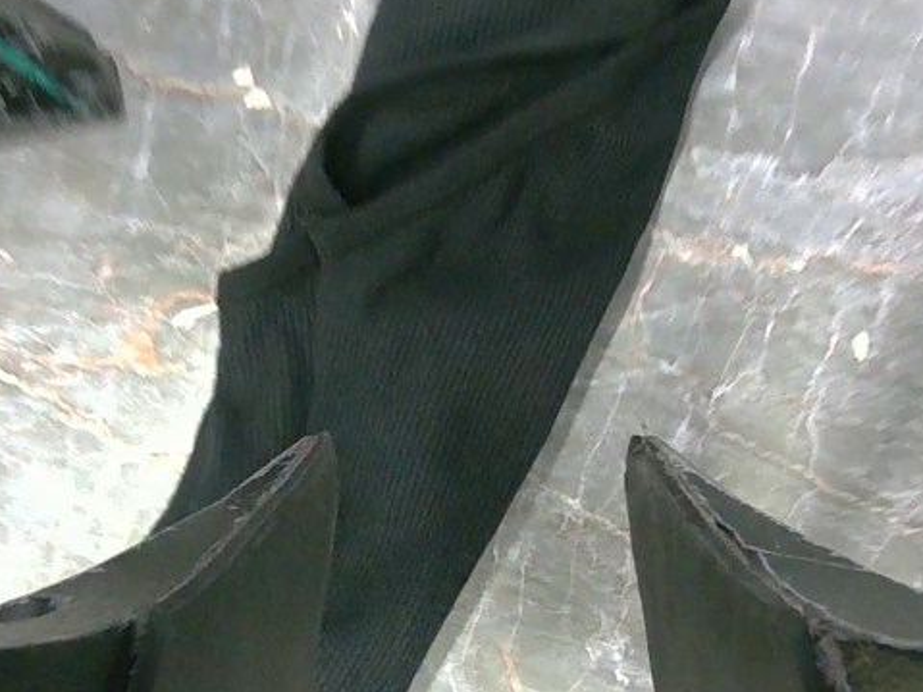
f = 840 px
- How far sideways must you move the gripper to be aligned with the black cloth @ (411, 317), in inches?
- 0.6 in left.
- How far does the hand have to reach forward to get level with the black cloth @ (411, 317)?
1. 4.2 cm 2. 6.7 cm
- 1
